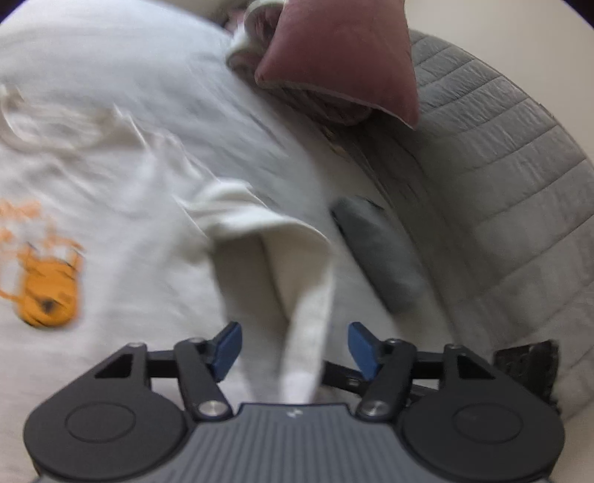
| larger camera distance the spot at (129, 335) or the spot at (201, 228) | The spot at (201, 228) |
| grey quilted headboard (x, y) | (501, 167) |
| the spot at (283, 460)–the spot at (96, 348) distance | 14 cm |
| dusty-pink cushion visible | YES |
